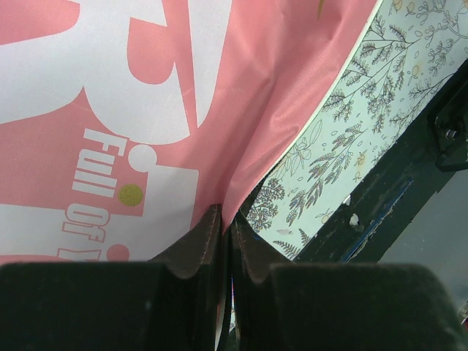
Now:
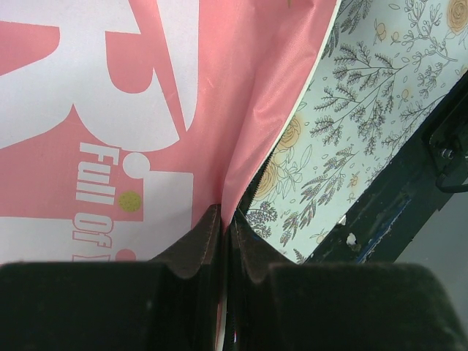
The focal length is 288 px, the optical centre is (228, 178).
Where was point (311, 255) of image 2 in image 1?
[315, 235]
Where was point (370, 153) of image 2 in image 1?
[378, 131]
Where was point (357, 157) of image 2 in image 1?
[365, 135]
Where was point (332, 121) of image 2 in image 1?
[343, 96]
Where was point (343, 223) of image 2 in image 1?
[347, 203]
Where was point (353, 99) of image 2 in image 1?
[365, 73]
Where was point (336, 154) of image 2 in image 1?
[345, 131]
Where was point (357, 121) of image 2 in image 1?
[367, 96]
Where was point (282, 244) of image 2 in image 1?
[288, 224]
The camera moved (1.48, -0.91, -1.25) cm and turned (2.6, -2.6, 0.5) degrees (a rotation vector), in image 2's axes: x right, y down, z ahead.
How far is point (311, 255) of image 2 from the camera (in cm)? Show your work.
Match in image 1: (315, 235)
Lens distortion: small
With the camera's turn undone = (315, 235) rotated by (-2.6, 2.6, -0.5) degrees = (331, 249)
Shift in x = 331 - 311 = 20 px
Pixels from centre = 331 - 228 = 103 px
Depth = (focal length * move right - pixels from centre * move ahead) / shift = (288 * 1.48 - 103 * (-1.25)) / 20 = (426.24 - (-128.75)) / 20 = 554.99 / 20 = 27.7 cm
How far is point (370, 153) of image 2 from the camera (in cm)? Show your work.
Match in image 1: (378, 131)
Lens distortion: small
With the camera's turn undone = (378, 131) rotated by (-2.6, 2.6, -0.5) degrees = (394, 142)
Shift in x = 394 - 370 = 24 px
Pixels from centre = 394 - 228 = 166 px
Depth = (focal length * move right - pixels from centre * move ahead) / shift = (288 * 1.48 - 166 * (-1.25)) / 24 = (426.24 - (-207.5)) / 24 = 633.74 / 24 = 26.4 cm
